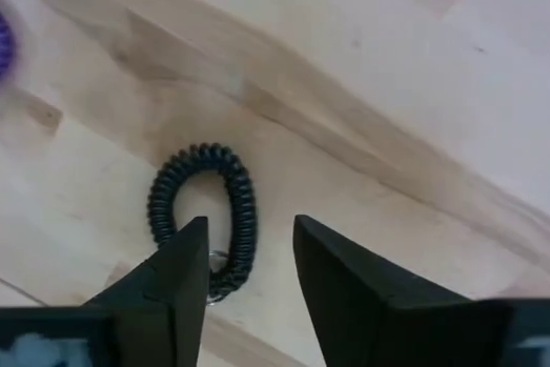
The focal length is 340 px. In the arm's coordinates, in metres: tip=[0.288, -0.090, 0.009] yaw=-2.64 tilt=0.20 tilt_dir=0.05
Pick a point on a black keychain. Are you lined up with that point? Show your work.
Black keychain: at (243, 220)
Going straight down, the gripper lands at: (263, 210)
Error right in the picture: about -0.007 m
Error up in the picture: about -0.002 m
Picture right, in the arm's axes = (cos(yaw), sin(yaw)) = (cos(-2.64), sin(-2.64)) = (-0.877, -0.481)
Picture up, in the arm's axes = (-sin(yaw), cos(yaw)) = (0.481, -0.877)
Move = error right * picture right + error up * picture up = -0.007 * (-0.877, -0.481) + (-0.002) * (0.481, -0.877) = (0.005, 0.005) m
Target = tip + move = (0.288, -0.090) + (0.005, 0.005) = (0.293, -0.085) m
Length of the move = sqrt(0.005^2 + 0.005^2) = 0.007 m
Lined up (within 0.02 m)? 0.007 < 0.02, so yes
